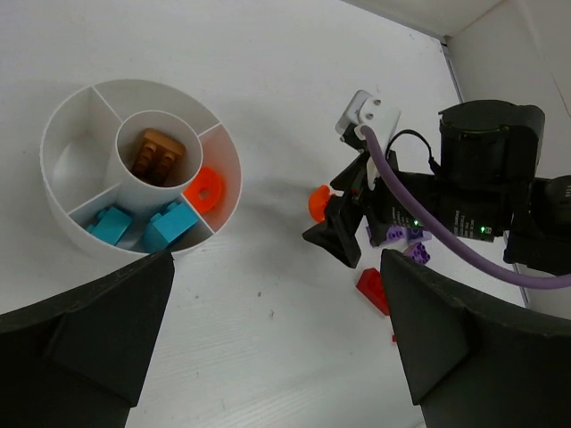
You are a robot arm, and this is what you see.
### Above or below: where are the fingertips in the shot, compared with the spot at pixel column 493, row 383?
above

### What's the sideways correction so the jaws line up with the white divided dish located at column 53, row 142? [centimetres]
left by 17.1 centimeters

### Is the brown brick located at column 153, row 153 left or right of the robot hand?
left

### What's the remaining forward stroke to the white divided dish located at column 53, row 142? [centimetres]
around 13.0 centimeters

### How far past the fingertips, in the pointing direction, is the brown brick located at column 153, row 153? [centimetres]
around 13.9 centimeters

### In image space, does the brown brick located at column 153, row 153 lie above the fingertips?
yes

